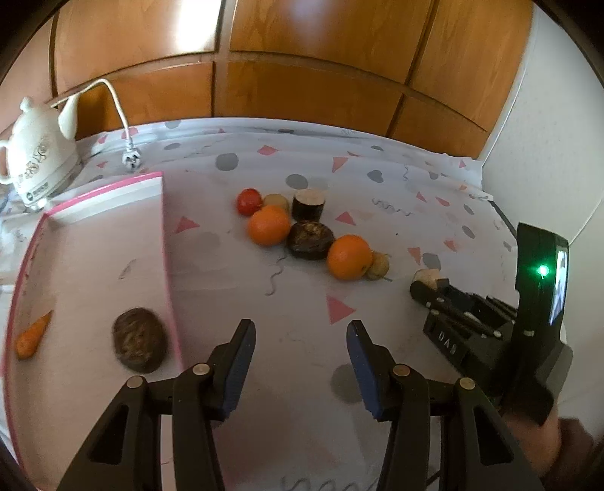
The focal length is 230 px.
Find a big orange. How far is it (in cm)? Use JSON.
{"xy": [349, 256], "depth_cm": 18.9}
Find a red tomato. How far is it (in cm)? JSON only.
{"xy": [248, 200], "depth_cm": 22.6}
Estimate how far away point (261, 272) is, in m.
0.196
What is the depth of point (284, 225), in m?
0.203
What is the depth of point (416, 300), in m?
0.210
